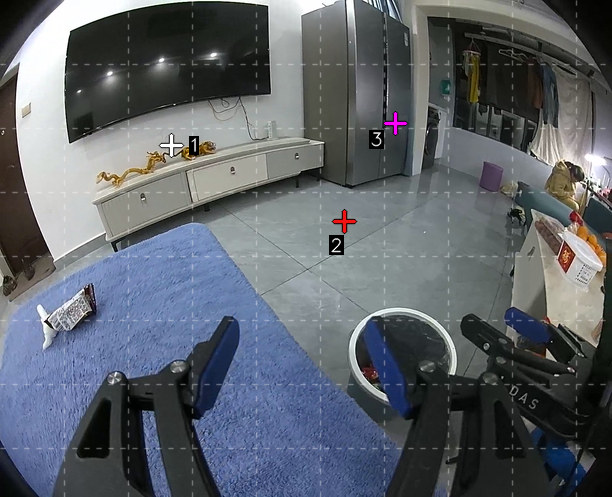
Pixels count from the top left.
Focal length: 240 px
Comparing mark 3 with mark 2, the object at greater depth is mark 3.
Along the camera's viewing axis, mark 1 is 1.33 metres out.
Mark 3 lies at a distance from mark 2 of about 1.30 metres.
